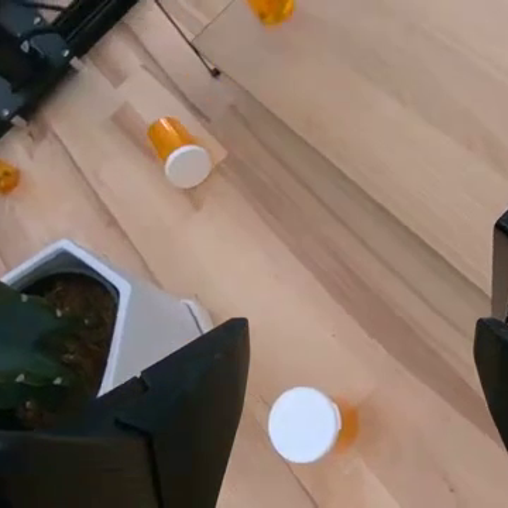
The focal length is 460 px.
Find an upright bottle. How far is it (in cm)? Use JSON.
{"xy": [306, 425], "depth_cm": 28.3}
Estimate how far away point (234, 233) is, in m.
0.431
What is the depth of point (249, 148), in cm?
45.9
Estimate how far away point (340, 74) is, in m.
0.395
